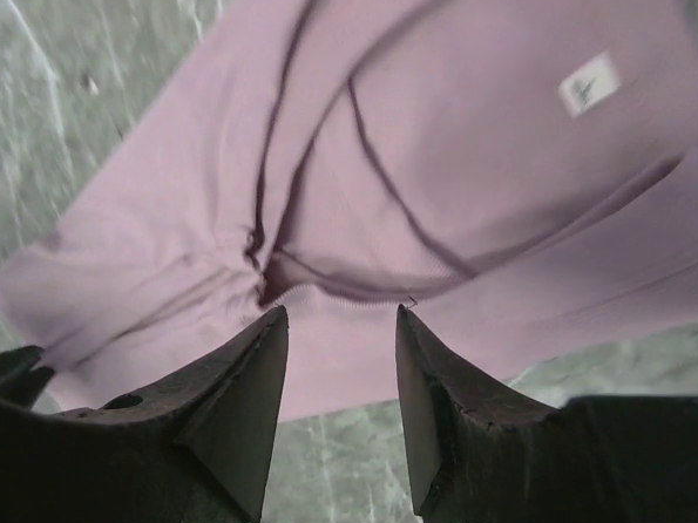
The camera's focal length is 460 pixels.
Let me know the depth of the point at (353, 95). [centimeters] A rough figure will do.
19

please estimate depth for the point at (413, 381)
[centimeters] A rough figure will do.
10

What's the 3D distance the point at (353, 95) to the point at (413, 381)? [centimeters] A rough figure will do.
13

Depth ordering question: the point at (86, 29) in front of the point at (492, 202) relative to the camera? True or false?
false

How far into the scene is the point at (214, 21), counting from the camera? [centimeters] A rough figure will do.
22

